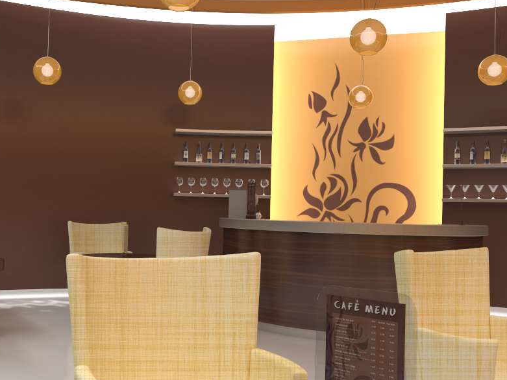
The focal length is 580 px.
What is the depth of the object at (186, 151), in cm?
788.7
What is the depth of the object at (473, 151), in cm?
707.7
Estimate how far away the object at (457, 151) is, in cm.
715.1
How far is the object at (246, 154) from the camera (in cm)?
789.5
